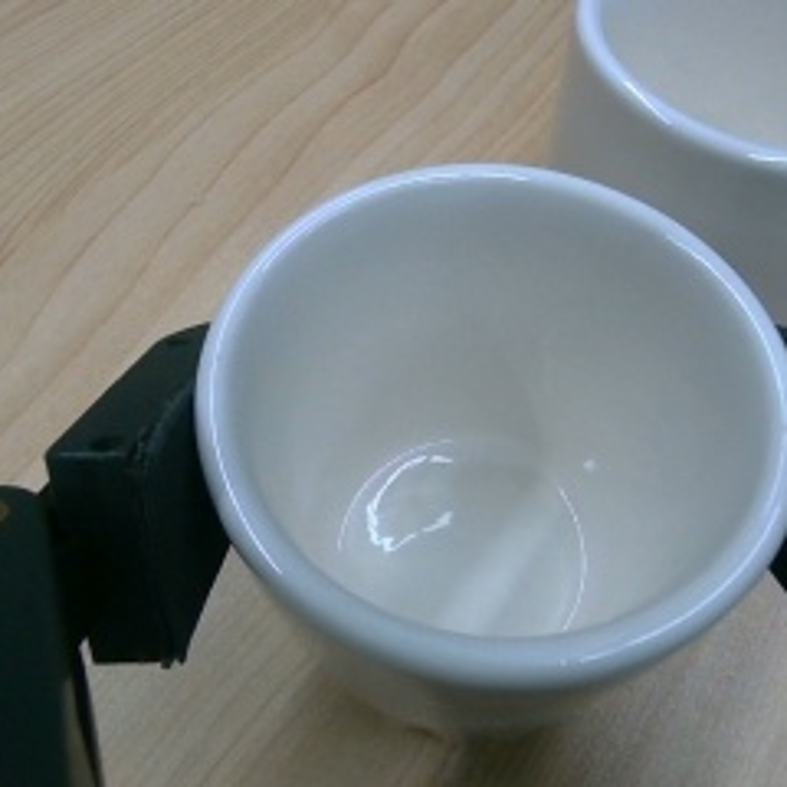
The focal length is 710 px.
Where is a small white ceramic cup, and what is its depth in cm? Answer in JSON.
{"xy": [500, 404], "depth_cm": 12.3}
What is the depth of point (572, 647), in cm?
6.6
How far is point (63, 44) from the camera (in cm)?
21.4
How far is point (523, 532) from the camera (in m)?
0.121
